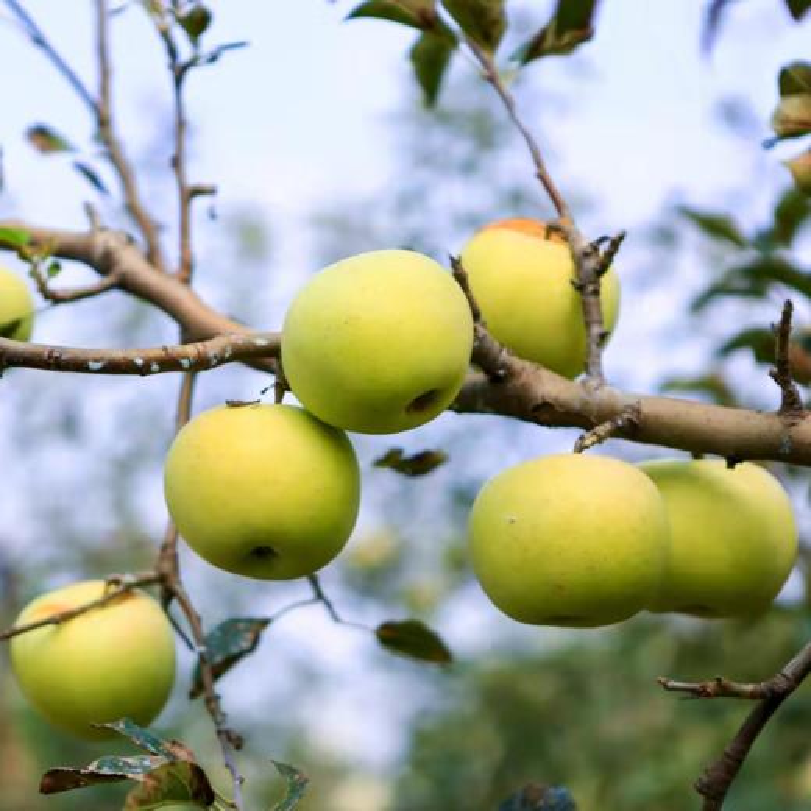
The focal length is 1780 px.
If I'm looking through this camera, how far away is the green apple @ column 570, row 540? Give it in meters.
About 0.67 meters.
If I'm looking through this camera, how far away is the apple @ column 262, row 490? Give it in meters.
About 0.68 meters.
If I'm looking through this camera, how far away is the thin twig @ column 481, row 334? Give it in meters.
About 0.71 meters.
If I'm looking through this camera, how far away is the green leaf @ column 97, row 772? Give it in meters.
About 0.62 meters.
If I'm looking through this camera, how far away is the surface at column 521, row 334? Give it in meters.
About 0.80 meters.
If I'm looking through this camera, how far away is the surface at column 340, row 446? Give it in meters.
About 0.70 meters.
